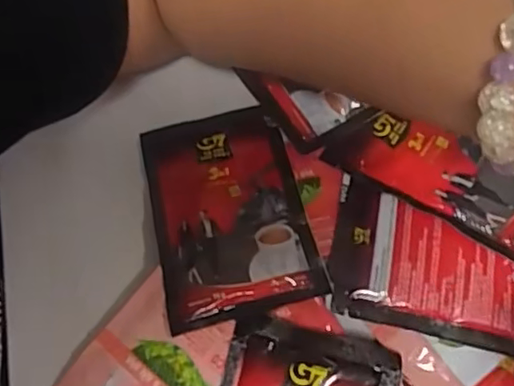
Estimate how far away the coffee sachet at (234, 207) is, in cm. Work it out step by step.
Edge pixels: (199, 119), (252, 314)
Physical size ≈ 9.0 cm
Apparent size = sqrt((252 - 199)^2 + (314 - 119)^2) = 202 px
Focal length ≈ 580 px
Distance from the camera = focal length * physical size / apparent size = 580 * 9.0 / 202 = 25.8 cm
